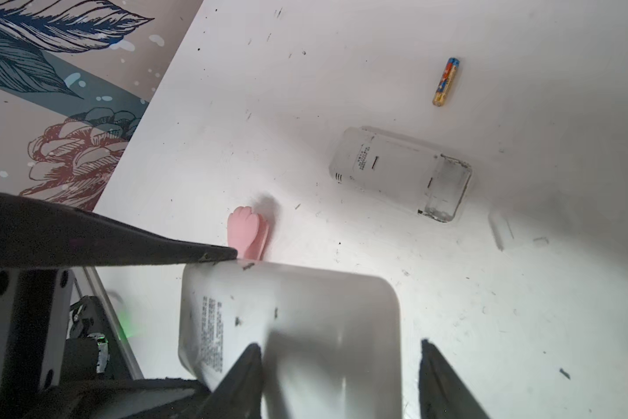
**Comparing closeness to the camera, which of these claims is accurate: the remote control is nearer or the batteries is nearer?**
The remote control is nearer.

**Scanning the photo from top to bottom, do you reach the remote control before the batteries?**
No.

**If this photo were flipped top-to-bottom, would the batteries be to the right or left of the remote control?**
Right.

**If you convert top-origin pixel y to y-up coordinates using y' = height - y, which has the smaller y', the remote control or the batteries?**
The remote control.

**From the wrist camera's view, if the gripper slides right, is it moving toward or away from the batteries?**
Toward.

